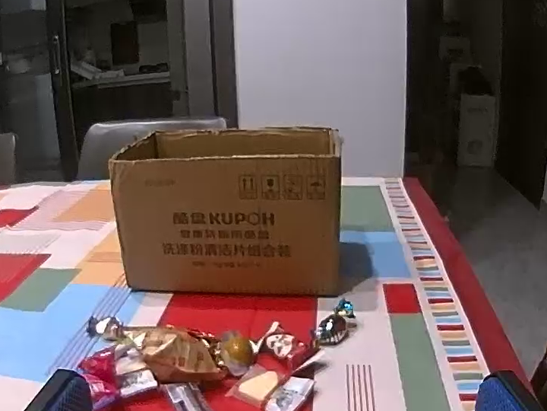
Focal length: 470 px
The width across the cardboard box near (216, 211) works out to 231 mm.
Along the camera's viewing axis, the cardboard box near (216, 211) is 459 mm out.
